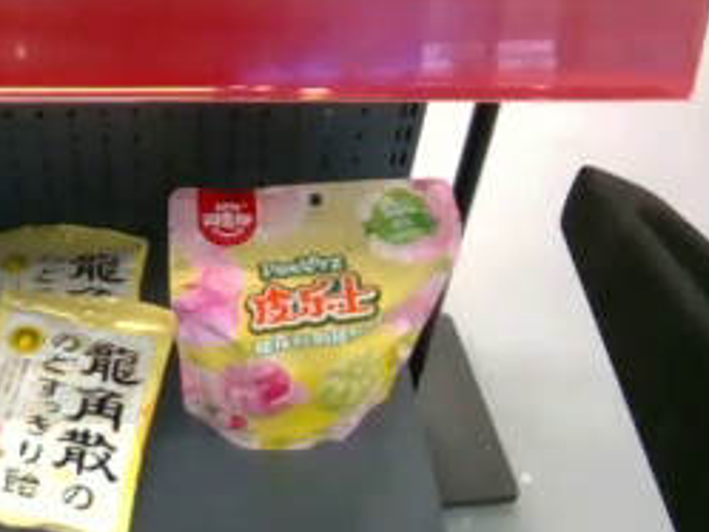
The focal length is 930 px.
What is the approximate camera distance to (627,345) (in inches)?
4.67

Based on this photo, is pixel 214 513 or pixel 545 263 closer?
pixel 214 513

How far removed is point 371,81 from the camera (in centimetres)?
32.3

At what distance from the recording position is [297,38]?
1.024 feet

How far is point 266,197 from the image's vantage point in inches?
22.31

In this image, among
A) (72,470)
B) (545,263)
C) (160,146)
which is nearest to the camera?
(72,470)

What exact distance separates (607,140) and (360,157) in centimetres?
117.4

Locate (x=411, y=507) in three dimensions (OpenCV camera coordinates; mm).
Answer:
(34, 166, 682)

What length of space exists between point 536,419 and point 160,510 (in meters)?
0.86

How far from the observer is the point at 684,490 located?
0.354 ft

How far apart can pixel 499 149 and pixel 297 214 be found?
4.207 ft

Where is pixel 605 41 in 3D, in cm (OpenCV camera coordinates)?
(7.9, -7.4, 33.7)

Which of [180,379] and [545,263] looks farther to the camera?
[545,263]

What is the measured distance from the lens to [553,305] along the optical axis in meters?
1.56

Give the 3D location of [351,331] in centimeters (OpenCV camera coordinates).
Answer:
(-0.5, 4.2, 62.5)

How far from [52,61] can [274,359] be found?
1.172ft

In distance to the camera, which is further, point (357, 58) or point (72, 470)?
point (72, 470)

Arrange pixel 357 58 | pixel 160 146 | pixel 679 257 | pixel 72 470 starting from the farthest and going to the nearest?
pixel 160 146, pixel 72 470, pixel 357 58, pixel 679 257

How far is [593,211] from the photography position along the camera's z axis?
0.13 meters

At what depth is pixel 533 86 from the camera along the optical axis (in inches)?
13.28

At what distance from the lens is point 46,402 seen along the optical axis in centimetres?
64.3

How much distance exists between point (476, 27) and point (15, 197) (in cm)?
52.9

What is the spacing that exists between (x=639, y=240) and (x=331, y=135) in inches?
26.07
